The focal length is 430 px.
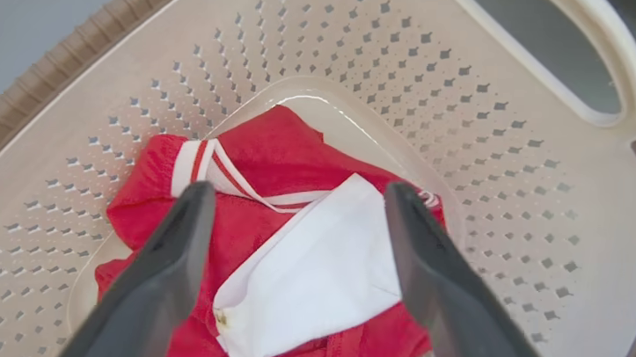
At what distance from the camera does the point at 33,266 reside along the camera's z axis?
7.62 inches

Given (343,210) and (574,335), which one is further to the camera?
(343,210)

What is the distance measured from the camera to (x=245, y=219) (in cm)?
23.5

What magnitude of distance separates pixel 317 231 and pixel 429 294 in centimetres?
16.5

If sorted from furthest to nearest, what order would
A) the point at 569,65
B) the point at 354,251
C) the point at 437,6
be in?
the point at 569,65 > the point at 354,251 > the point at 437,6

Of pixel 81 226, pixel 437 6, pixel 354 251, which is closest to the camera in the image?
pixel 437 6

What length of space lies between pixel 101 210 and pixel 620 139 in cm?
23.8

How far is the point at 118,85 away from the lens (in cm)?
16.6

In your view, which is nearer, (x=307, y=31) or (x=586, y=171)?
(x=586, y=171)

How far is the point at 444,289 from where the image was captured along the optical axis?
0.248 feet

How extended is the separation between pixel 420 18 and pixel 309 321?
162 millimetres

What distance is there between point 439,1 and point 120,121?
14.5cm

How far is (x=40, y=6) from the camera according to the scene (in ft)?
0.841

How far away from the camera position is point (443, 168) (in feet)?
0.837

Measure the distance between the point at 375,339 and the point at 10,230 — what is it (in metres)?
0.184

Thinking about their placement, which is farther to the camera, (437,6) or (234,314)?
(234,314)

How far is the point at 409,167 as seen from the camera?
10.92 inches

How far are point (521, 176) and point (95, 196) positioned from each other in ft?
0.695

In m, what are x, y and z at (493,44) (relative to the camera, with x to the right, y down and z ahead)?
(0.070, -0.054, 0.176)

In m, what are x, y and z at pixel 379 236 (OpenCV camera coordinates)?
(0.035, 0.033, 0.249)

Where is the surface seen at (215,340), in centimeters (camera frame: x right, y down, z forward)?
(-5.4, 8.6, 22.4)

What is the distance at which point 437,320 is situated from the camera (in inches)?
3.04

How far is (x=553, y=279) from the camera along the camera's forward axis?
20.0 cm
